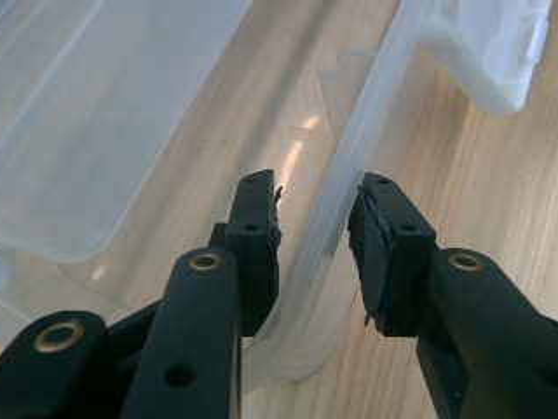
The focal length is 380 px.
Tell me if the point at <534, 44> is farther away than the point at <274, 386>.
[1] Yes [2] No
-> [2]
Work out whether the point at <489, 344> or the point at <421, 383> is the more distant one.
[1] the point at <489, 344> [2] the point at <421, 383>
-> [2]
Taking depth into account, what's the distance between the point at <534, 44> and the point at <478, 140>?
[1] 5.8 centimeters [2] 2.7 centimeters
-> [1]
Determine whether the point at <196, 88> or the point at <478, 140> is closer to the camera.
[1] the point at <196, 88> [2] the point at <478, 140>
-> [2]
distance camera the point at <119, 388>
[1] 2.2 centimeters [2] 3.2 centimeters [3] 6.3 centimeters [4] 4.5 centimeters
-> [3]
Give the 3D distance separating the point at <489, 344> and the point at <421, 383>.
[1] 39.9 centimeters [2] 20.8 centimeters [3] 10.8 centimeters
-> [3]
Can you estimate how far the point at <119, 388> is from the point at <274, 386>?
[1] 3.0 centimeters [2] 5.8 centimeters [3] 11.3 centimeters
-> [3]
